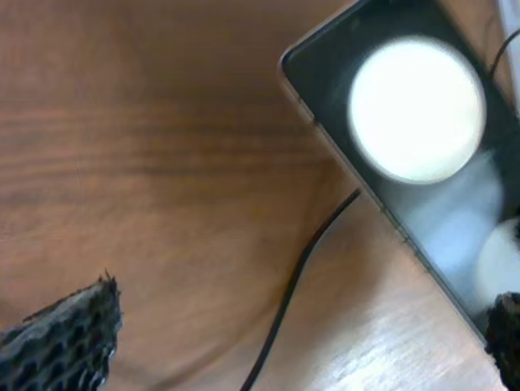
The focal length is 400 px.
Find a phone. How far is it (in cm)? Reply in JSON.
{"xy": [448, 213], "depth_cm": 15.7}
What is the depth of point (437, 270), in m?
0.157
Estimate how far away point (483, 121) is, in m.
0.159
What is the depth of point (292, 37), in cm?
25.9
